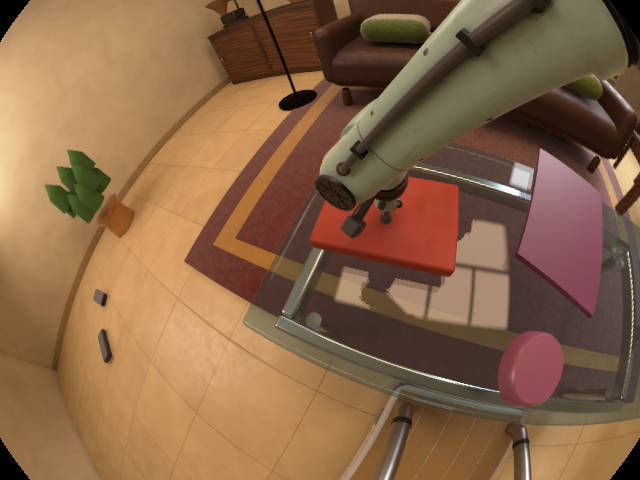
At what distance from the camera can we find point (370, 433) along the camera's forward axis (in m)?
0.519

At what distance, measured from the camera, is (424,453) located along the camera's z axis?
1.372 ft

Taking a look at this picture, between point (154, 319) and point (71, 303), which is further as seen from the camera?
point (71, 303)

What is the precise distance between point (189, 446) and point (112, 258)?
1759 millimetres

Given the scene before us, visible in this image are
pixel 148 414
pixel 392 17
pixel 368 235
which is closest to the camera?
pixel 368 235

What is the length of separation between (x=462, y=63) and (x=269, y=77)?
10.156 ft

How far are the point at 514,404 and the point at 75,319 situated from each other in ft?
10.788

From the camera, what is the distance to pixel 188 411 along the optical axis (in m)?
0.757

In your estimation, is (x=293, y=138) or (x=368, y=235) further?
(x=293, y=138)

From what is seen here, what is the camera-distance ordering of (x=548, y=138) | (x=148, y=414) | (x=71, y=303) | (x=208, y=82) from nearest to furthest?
(x=148, y=414)
(x=548, y=138)
(x=71, y=303)
(x=208, y=82)

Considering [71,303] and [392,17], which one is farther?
[71,303]

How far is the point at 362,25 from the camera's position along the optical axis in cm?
94.7

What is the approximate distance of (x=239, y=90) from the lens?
236.6 cm

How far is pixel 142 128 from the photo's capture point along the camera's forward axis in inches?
75.07

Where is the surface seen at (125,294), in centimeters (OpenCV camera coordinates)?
(-145.6, 40.8, 122.4)

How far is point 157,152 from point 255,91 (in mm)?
1447

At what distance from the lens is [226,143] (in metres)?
1.694

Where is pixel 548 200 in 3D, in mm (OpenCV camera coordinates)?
(584, -101, 362)

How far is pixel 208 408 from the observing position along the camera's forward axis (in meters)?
0.755

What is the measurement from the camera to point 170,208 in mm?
1492

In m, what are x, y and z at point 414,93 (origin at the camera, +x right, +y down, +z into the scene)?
(0.044, -0.069, 0.085)

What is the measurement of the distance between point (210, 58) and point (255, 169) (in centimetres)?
262.5

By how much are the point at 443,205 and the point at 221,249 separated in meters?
1.069
